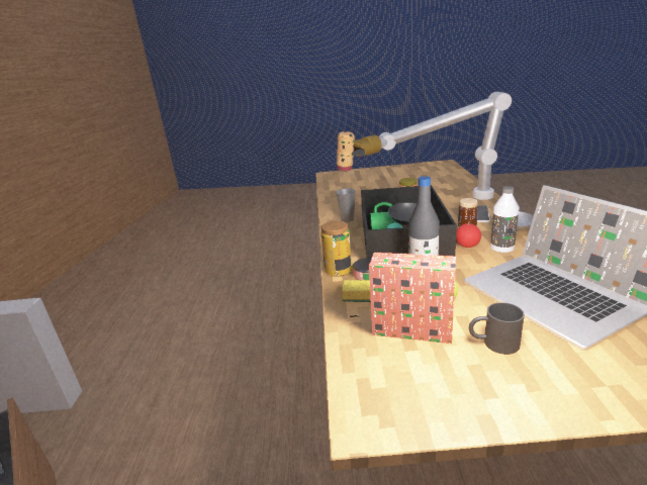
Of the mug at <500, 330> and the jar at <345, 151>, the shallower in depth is the mug.
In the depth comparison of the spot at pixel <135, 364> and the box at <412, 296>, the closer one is the box at <412, 296>.
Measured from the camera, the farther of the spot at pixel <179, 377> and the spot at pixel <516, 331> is the spot at pixel <179, 377>.
